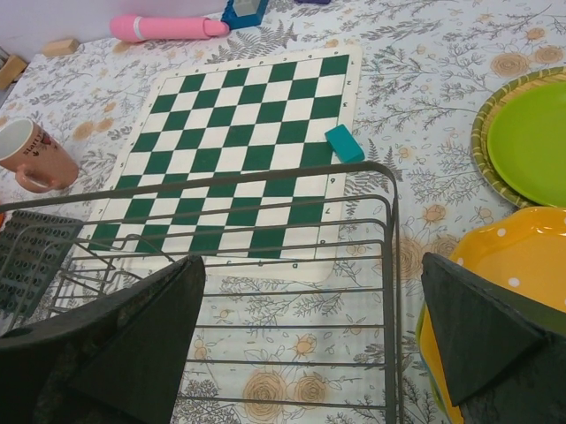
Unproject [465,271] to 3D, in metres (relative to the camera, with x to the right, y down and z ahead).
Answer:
(0.057, 0.019, 0.115)

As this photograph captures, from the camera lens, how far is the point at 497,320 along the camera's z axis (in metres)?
0.084

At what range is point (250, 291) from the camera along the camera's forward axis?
1.259 feet

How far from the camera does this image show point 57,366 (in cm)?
6.9

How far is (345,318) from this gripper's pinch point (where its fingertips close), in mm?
209

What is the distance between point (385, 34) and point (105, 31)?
0.545 m

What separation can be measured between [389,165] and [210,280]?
224 mm

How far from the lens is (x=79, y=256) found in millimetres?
489

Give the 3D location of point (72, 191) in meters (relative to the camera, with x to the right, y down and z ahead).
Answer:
(-0.294, -0.029, 0.559)

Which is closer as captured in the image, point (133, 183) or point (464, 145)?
point (464, 145)

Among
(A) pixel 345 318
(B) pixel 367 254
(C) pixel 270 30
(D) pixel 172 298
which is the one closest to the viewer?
(D) pixel 172 298

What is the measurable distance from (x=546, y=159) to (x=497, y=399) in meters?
0.319

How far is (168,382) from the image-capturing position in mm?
116

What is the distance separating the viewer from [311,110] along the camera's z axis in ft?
1.570

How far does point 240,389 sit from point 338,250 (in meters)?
0.155

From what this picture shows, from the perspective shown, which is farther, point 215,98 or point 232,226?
point 215,98

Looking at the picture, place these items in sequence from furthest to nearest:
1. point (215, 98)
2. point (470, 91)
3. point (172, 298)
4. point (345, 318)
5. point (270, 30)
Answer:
point (270, 30) > point (215, 98) > point (470, 91) > point (345, 318) > point (172, 298)

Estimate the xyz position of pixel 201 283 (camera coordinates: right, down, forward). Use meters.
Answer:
(-0.031, 0.027, 0.149)

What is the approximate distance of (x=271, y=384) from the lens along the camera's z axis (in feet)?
1.091

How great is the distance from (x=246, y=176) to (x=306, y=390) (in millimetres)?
237

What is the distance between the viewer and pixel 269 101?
1.684ft

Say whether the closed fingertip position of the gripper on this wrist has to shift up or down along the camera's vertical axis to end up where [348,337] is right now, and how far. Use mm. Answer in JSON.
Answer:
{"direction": "down", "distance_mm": 90}

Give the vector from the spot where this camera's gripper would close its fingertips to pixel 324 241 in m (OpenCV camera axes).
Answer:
(0.030, 0.010, 0.233)

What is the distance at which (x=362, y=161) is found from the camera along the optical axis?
0.413 meters

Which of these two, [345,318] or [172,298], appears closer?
[172,298]

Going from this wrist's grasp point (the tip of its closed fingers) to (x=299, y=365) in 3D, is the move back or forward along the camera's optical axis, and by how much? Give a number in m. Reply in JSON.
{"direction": "forward", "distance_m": 0.183}

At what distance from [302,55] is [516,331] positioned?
0.526 m
